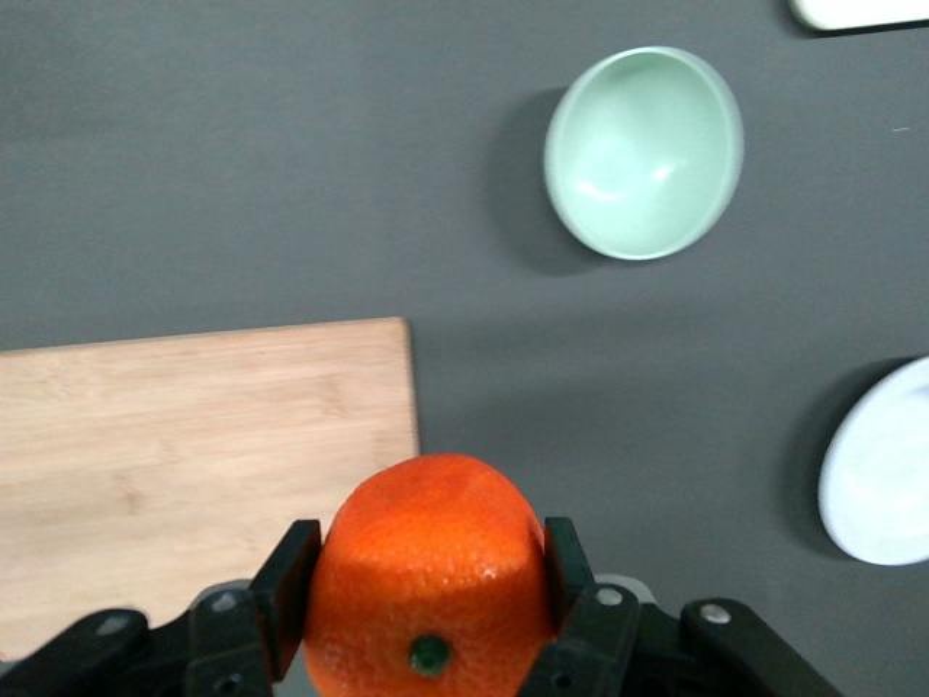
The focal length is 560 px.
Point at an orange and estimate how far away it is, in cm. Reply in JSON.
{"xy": [430, 584], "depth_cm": 12.8}
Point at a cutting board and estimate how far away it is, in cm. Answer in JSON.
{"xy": [163, 461], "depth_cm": 41.1}
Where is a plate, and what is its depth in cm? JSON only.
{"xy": [876, 468], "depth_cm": 54.0}
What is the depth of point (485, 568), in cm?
13.2
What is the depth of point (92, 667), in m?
0.09
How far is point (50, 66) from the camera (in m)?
0.34
